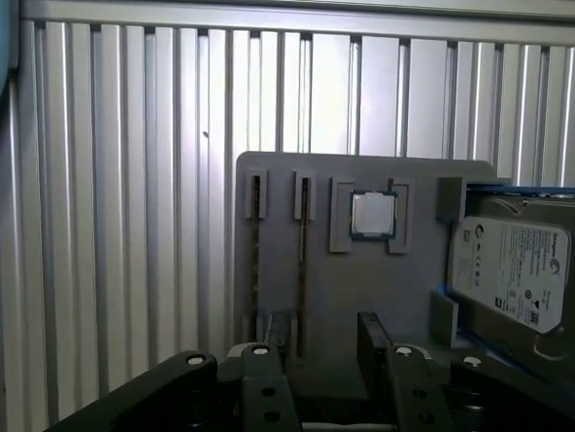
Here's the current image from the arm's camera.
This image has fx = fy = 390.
Q: Please tell me the depth of the spot at (156, 158) as seen from the camera. Give it in cm. Round it. Write numbers in words.
A: thirty centimetres
Q: Measure the straight-line distance from the ram at pixel (304, 263) to the spot at (43, 211). Give it in cm. Round it. Write numbers in words.
A: twenty-one centimetres
Q: What is the depth value of the grey holder tray at pixel (277, 175)? Give it in cm. Round it. Write numbers in words.
A: twenty-nine centimetres
Q: Would you say the spot at (561, 344) sits under 12 centimetres away from the camera? Write 1 for yes and 0 for no.
A: 0
Q: Work out how far the square silver chip at pixel (373, 215) is from the camera's viewpoint. Give it in cm. Round it. Write numbers in words.
A: twenty-nine centimetres
Q: Is the spot at (28, 256) nearer to the camera than the spot at (465, 391), or the other way round?
A: the spot at (465, 391)
Q: Tell me the distance from the camera to the ram at pixel (304, 263). Give it in cm. Round it. Write numbers in words.
A: thirty centimetres
